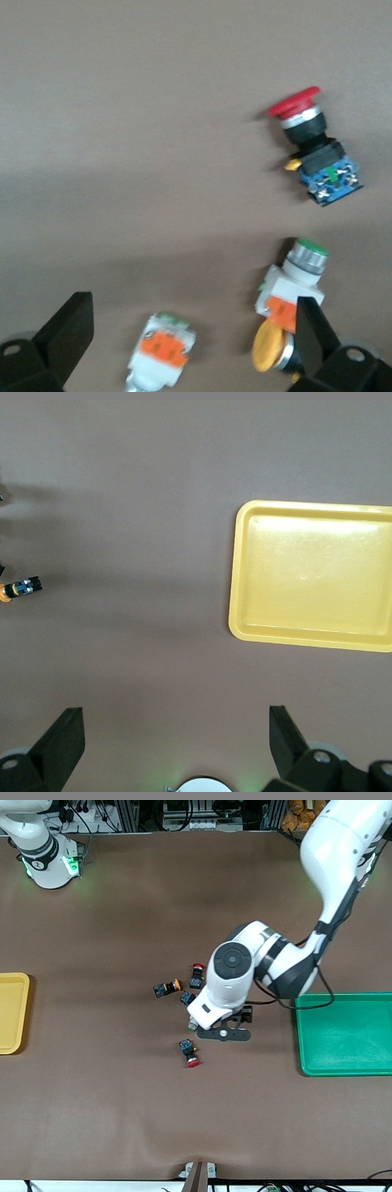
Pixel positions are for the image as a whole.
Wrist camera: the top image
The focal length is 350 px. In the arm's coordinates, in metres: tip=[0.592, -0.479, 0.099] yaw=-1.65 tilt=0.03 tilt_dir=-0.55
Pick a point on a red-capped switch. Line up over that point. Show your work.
Red-capped switch: at (314, 145)
Where the gripper would land: (201, 257)
Gap right in the picture ~ 0.079 m
Gap up in the picture ~ 0.083 m
Picture right, in the arm's axes = (cos(yaw), sin(yaw)) = (cos(-1.65), sin(-1.65)) = (-0.079, -0.997)
Picture up, in the arm's axes = (-sin(yaw), cos(yaw)) = (0.997, -0.079)
Move = gap right * picture right + gap up * picture up = 0.079 * (-0.079, -0.997) + 0.083 * (0.997, -0.079) = (0.077, -0.085) m
New position = tip + move = (0.592, -0.479) + (0.077, -0.085) = (0.669, -0.564) m
Distance to move = sqrt(0.077**2 + (-0.085)**2) = 0.115 m
Lined up before moving (within 0.02 m)? 0.115 >= 0.02, so no
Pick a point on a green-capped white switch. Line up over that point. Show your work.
Green-capped white switch: at (294, 284)
Where the gripper would land: (201, 257)
Gap right in the picture ~ 0.066 m
Gap up in the picture ~ -0.014 m
Picture right, in the arm's axes = (cos(yaw), sin(yaw)) = (cos(-1.65), sin(-1.65)) = (-0.079, -0.997)
Picture up, in the arm's axes = (-sin(yaw), cos(yaw)) = (0.997, -0.079)
Move = gap right * picture right + gap up * picture up = 0.066 * (-0.079, -0.997) + (-0.014) * (0.997, -0.079) = (-0.019, -0.065) m
New position = tip + move = (0.592, -0.479) + (-0.019, -0.065) = (0.573, -0.544) m
Distance to move = sqrt((-0.019)**2 + (-0.065)**2) = 0.068 m
Lined up before moving (within 0.02 m)? 0.068 >= 0.02, so no
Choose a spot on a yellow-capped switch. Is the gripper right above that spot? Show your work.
Yellow-capped switch: at (269, 349)
Where the gripper would land: (201, 257)
Gap right in the picture ~ 0.048 m
Gap up in the picture ~ -0.060 m
Picture right, in the arm's axes = (cos(yaw), sin(yaw)) = (cos(-1.65), sin(-1.65)) = (-0.079, -0.997)
Picture up, in the arm's axes = (-sin(yaw), cos(yaw)) = (0.997, -0.079)
Move = gap right * picture right + gap up * picture up = 0.048 * (-0.079, -0.997) + (-0.060) * (0.997, -0.079) = (-0.064, -0.043) m
New position = tip + move = (0.592, -0.479) + (-0.064, -0.043) = (0.528, -0.522) m
Distance to move = sqrt((-0.064)**2 + (-0.043)**2) = 0.077 m
Lined up (within 0.02 m)? 0.077 >= 0.02, so no
